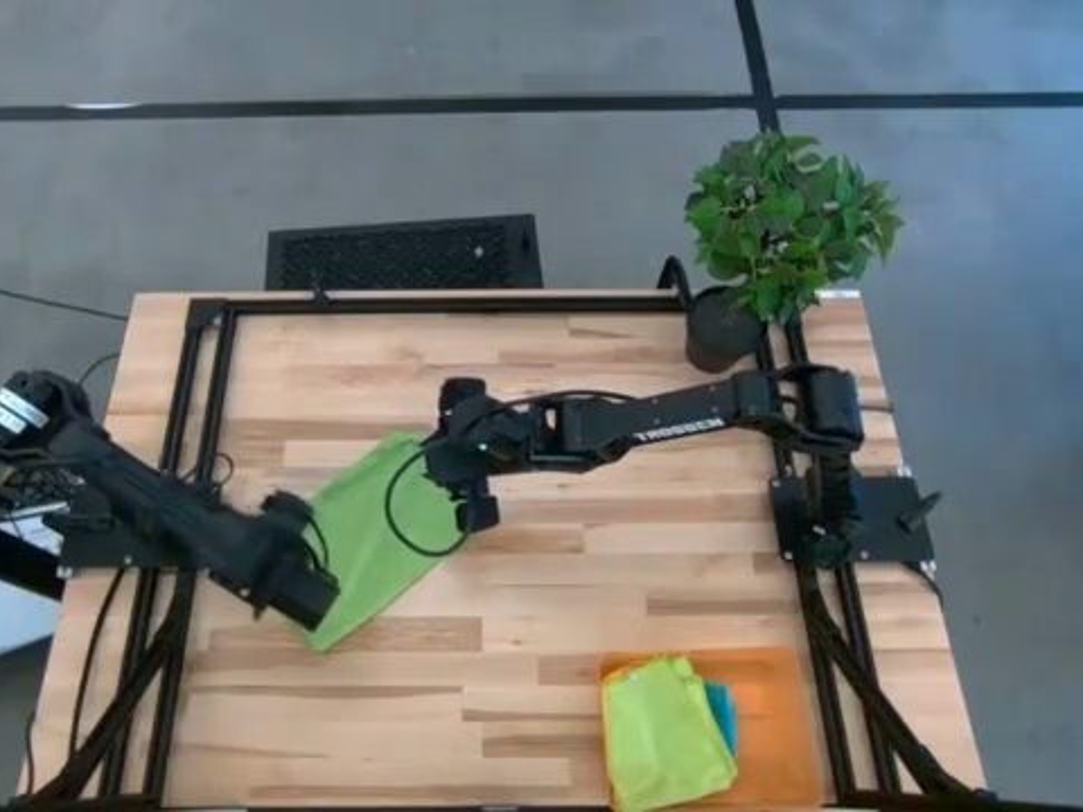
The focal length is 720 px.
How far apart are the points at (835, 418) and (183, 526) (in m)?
0.632
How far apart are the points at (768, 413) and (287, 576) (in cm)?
51.4
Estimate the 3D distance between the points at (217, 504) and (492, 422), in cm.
37.3
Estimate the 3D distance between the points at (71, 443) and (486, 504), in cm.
45.8
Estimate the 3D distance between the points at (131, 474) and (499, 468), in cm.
39.0
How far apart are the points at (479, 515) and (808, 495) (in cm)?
41.6
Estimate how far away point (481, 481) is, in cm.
90.3
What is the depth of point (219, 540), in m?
0.696
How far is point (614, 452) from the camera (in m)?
0.770
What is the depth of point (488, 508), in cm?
89.7
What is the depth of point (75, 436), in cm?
64.9
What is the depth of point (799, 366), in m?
0.713
